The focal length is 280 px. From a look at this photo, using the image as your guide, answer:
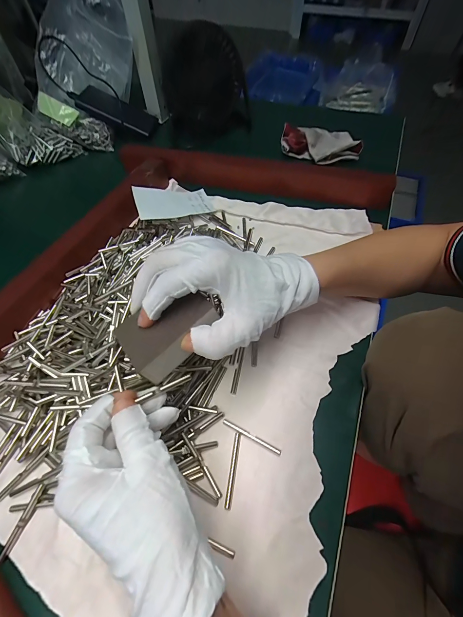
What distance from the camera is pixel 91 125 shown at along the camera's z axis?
0.492 meters

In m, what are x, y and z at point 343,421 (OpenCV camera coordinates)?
(0.098, 0.099, 0.246)

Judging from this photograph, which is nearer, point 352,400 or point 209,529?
point 209,529

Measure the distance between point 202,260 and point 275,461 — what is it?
17.3 centimetres

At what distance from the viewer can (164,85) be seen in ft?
1.591

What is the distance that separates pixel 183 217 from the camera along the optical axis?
385 millimetres

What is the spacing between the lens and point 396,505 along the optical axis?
43.1cm

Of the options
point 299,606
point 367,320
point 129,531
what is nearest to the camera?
point 129,531

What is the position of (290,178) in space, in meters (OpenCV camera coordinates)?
(0.082, -0.181, 0.392)

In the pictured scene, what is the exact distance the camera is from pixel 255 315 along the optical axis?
0.197m

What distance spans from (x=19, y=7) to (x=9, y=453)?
714mm

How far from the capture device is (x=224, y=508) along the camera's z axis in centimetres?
21.5

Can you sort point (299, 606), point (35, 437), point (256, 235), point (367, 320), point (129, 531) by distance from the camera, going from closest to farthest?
point (129, 531), point (299, 606), point (35, 437), point (367, 320), point (256, 235)

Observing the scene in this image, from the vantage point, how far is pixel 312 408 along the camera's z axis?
0.827ft

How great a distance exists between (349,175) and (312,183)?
47mm

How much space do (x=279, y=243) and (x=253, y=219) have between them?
0.189ft

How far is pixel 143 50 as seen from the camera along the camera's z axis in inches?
17.88

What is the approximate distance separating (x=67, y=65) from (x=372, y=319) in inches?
24.94

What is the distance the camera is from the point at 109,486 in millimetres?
152

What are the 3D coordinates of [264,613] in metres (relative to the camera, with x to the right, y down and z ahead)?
(0.022, 0.200, 0.185)

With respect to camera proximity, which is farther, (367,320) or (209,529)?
(367,320)

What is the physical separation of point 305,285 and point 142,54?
0.504 meters
